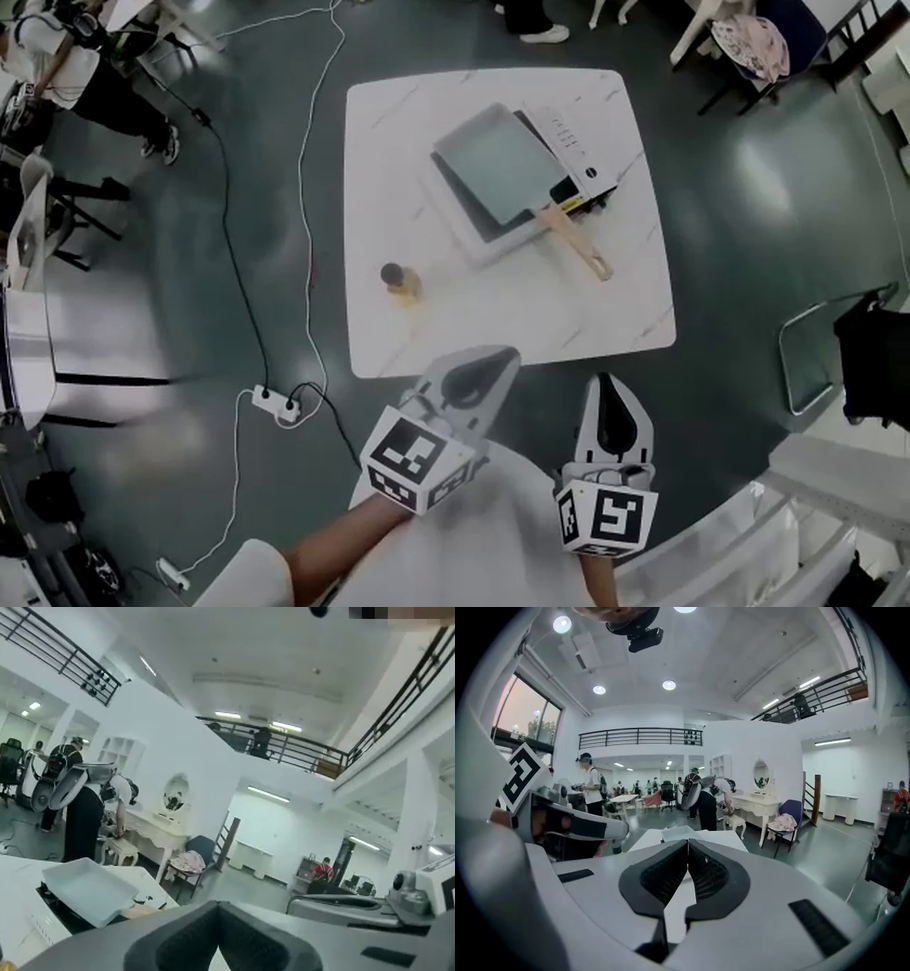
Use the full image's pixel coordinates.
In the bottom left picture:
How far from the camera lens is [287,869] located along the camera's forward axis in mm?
4126

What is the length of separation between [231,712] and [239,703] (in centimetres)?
77.6

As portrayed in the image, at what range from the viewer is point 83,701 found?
297.1 centimetres

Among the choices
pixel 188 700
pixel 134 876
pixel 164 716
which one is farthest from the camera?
pixel 188 700

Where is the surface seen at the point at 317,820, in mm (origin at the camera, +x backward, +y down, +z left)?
(-4441, 811, -2641)

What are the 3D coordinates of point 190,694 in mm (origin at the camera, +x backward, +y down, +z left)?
(-6659, -4089, 1499)

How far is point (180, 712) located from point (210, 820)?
6.789 ft

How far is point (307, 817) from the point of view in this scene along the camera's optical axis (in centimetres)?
451.4

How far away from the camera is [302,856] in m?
4.18

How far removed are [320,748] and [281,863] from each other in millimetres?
3274

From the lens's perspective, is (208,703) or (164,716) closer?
(164,716)

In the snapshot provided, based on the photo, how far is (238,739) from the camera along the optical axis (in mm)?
4507

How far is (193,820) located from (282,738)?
3.44 meters

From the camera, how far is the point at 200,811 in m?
2.27

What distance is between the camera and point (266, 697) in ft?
19.93

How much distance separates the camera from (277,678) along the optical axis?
501.4cm

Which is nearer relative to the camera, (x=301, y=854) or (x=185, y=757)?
(x=185, y=757)
